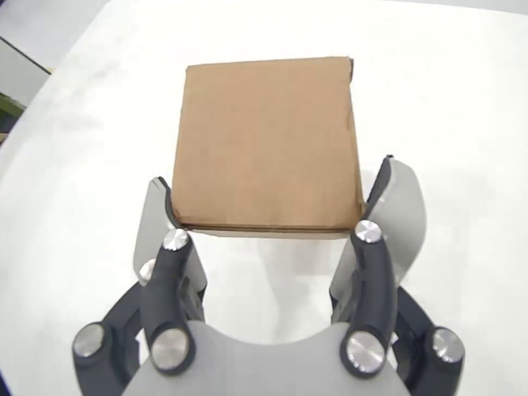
Side to side, the width of the cardboard at pixel (x=266, y=147) is about 7.4 cm.
The picture puts the cardboard at pixel (x=266, y=147) at a depth of 10.4 cm.
